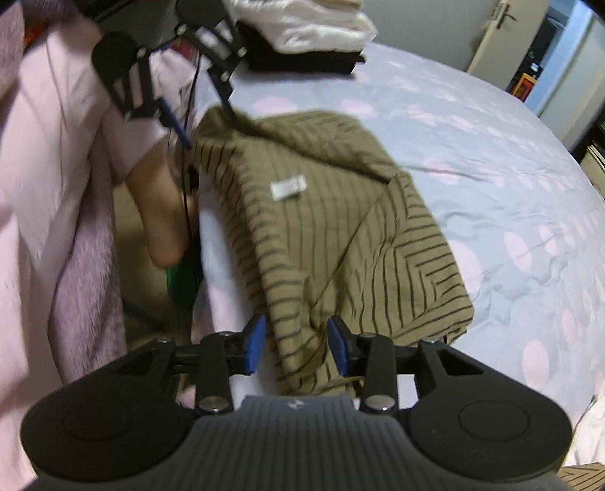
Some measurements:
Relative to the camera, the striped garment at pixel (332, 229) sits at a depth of 10.0 inches.
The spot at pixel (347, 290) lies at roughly 8.9 inches from the camera.
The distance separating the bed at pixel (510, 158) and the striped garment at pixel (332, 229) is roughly 28.2 inches.
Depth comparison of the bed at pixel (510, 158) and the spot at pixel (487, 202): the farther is the bed at pixel (510, 158).
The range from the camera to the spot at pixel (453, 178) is 17.1 inches.
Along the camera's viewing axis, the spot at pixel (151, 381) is 2.4 inches out.
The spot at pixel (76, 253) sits 9.4 inches from the camera.
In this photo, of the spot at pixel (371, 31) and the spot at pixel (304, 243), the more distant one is the spot at pixel (371, 31).
